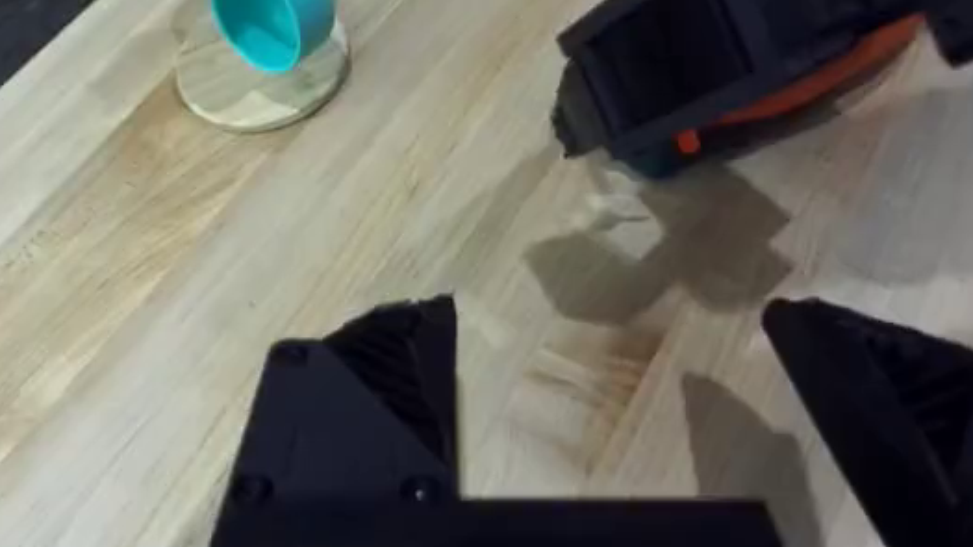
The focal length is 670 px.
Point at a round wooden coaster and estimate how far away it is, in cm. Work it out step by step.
Pixel: (243, 99)
Edges: (176, 68), (344, 80)
Size in the image = √((344 - 176)² + (80 - 68)²) = 168 px
True size ≈ 10.1 cm
Depth = focal length × true size / size in the image = 670 × 10.1 / 168 = 40.3 cm
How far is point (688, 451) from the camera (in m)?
0.289
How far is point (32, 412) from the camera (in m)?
0.321
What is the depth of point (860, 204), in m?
0.331
